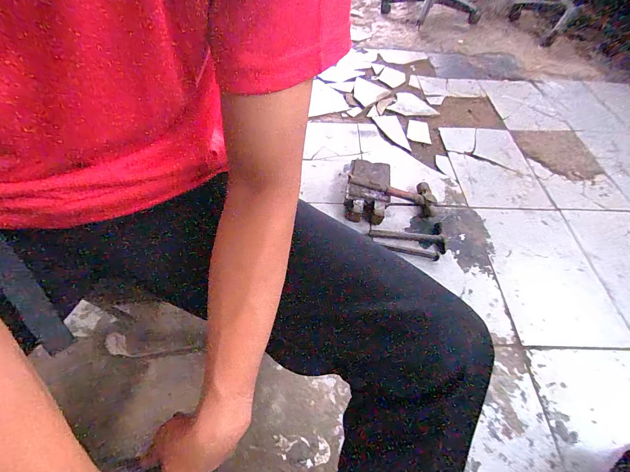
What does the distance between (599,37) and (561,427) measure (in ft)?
4.84

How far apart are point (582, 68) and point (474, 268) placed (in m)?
1.11

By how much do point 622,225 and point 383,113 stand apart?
2.688ft

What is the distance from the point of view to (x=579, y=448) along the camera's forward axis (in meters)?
0.57

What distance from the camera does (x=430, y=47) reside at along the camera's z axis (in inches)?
60.49

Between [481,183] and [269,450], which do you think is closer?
[269,450]

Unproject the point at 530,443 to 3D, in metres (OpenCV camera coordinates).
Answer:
(0.401, 0.386, 0.571)

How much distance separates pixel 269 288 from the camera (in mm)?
284

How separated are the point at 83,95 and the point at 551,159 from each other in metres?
1.38

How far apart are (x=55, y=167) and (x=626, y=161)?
1.46 meters

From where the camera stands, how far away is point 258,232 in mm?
273

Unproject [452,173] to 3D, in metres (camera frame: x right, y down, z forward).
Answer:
(0.449, -0.206, 1.004)

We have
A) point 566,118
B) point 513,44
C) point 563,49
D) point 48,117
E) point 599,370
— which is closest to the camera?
point 48,117

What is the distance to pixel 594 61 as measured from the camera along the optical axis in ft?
4.03

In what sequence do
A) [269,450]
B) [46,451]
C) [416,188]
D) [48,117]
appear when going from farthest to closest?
[416,188]
[269,450]
[48,117]
[46,451]

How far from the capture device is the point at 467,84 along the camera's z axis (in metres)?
1.31

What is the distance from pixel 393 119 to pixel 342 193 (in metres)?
0.42

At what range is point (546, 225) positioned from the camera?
0.90m

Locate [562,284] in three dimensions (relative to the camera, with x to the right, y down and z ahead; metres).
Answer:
(0.632, 0.124, 0.781)

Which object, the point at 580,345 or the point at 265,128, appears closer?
the point at 265,128

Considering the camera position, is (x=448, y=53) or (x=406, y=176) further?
(x=448, y=53)

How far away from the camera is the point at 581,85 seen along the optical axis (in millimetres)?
1224

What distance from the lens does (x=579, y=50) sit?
1282 millimetres
